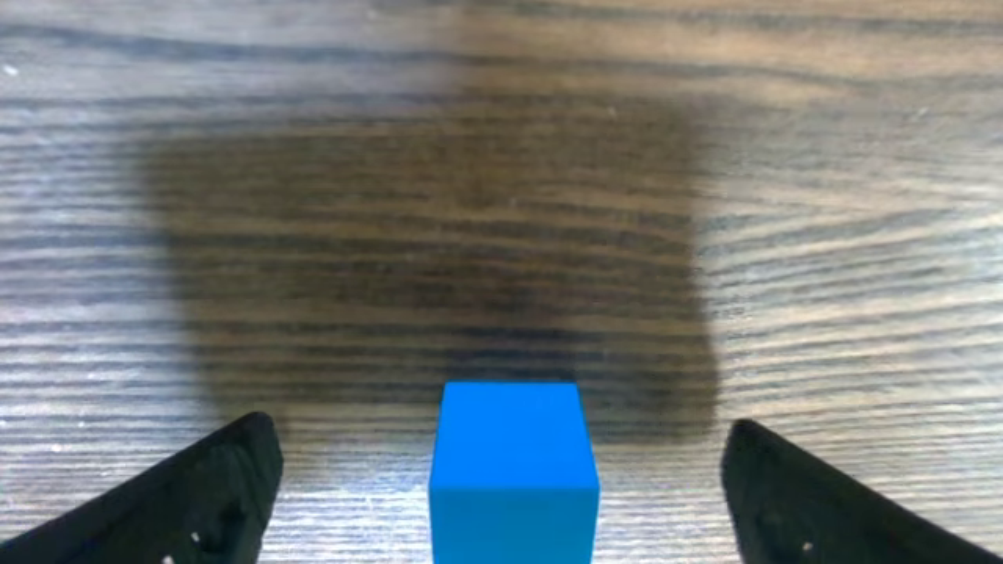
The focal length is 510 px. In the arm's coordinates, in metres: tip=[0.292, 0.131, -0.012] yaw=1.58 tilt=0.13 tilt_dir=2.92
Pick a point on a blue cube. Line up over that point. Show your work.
Blue cube: at (513, 488)
Spot straight below the gripper: (500, 444)
Gap right in the picture ~ 0.001 m
Gap up in the picture ~ 0.010 m, ignoring height (the point only appears below the landing spot because of the viewpoint)
Picture right, in the arm's axes = (cos(yaw), sin(yaw)) = (cos(1.58), sin(1.58)) = (-0.009, 1.000)
Picture up, in the arm's axes = (-sin(yaw), cos(yaw)) = (-1.000, -0.009)
Move = gap right * picture right + gap up * picture up = 0.001 * (-0.009, 1.000) + 0.010 * (-1.000, -0.009) = (-0.010, 0.001) m
Goal = tip + move = (0.292, 0.131) + (-0.010, 0.001) = (0.282, 0.132) m
Distance to move = sqrt((-0.010)**2 + 0.001**2) = 0.010 m
Lined up before the move (within 0.02 m)? 0.010 < 0.02, so yes
